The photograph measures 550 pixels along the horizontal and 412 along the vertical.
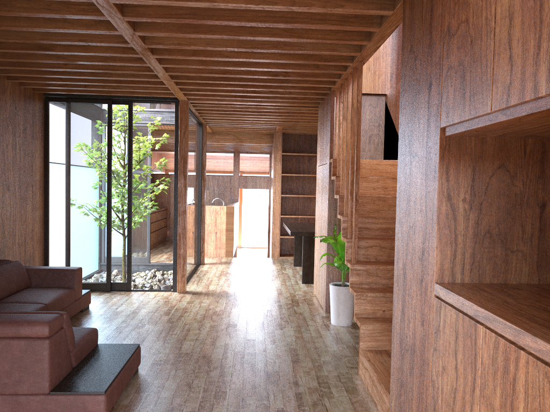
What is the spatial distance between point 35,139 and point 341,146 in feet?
11.2

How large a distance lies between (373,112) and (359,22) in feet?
9.87

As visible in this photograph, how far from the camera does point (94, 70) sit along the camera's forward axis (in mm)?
4214

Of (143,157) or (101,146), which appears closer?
(101,146)

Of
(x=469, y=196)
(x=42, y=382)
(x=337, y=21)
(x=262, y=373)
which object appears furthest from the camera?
(x=262, y=373)

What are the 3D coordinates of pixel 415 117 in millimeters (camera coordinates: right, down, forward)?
(630, -433, 2253)

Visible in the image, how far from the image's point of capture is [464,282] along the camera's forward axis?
199 cm

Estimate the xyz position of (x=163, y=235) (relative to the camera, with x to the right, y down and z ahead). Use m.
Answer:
(-2.65, 0.59, 10.55)

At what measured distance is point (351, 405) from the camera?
285 centimetres

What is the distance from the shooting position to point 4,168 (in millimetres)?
4692

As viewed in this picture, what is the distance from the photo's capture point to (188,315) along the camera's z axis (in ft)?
15.6

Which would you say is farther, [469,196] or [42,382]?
[42,382]

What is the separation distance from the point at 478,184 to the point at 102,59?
10.6 ft

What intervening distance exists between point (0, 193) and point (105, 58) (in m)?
1.82

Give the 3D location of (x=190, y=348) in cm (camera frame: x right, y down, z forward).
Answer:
(-73, 111, 377)

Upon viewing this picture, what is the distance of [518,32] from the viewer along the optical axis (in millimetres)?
1380

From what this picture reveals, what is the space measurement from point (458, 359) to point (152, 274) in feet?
20.1

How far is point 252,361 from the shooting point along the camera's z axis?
3.54 meters

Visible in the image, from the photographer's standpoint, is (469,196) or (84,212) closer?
(469,196)

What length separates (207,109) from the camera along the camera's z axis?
640 cm

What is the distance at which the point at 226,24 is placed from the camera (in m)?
2.94

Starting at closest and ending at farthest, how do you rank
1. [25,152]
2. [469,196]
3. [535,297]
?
[535,297] → [469,196] → [25,152]

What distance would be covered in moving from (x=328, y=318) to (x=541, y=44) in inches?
150
